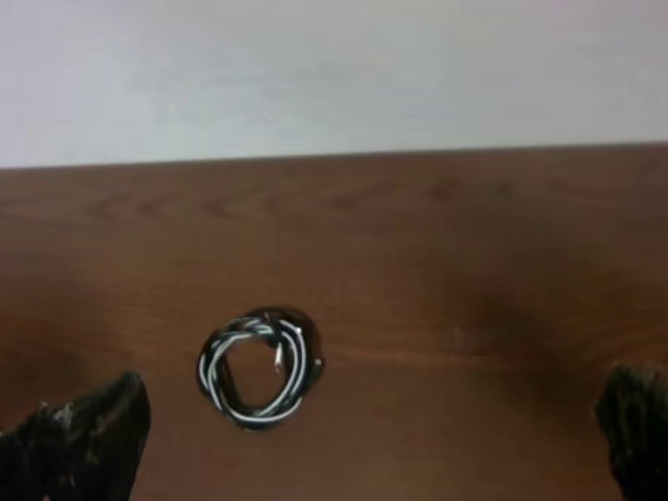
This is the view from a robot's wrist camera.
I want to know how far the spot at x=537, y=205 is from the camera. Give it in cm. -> 57.7 centimeters
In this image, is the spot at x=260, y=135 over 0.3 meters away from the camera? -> yes
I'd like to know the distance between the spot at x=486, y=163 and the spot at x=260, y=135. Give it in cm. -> 34.4 centimeters
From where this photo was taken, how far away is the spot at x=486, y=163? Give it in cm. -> 64.0 centimeters
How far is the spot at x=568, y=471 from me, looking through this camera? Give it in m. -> 0.391 meters
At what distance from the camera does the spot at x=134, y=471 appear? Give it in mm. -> 93 millimeters
